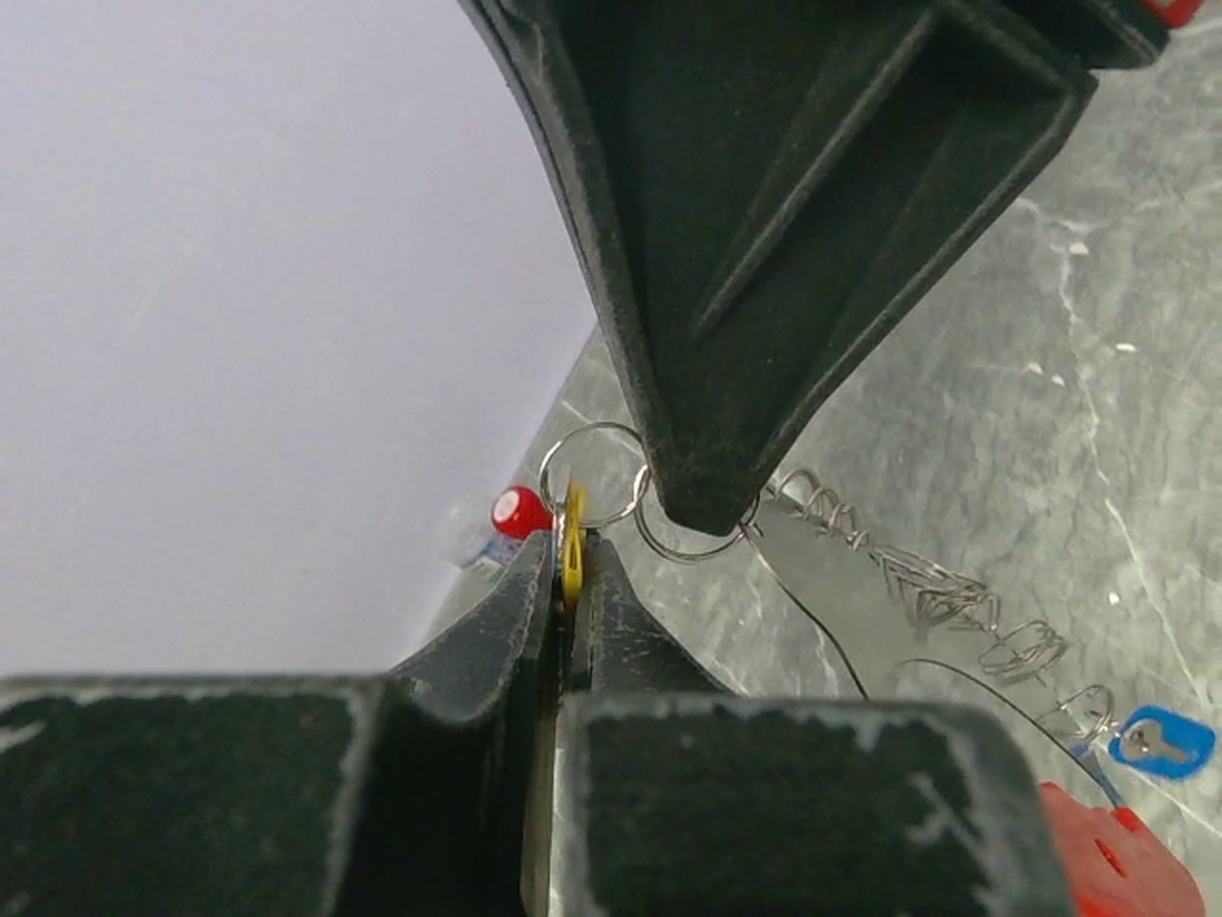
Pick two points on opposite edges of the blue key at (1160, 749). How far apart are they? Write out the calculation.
Physical size ~ 2.4 cm
Endpoints: (1151, 773), (1175, 713)
Apparent size = sqrt((1175 - 1151)**2 + (773 - 713)**2) = 65 px
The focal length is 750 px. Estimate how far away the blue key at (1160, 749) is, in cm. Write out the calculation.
Depth = focal length * physical size / apparent size = 750 * 2.4 / 65 = 27.7 cm
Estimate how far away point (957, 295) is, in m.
0.440
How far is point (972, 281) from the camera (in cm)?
43.8
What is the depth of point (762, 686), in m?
0.395
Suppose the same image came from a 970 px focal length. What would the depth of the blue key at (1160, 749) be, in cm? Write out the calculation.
Depth = focal length * physical size / apparent size = 970 * 2.4 / 65 = 35.8 cm
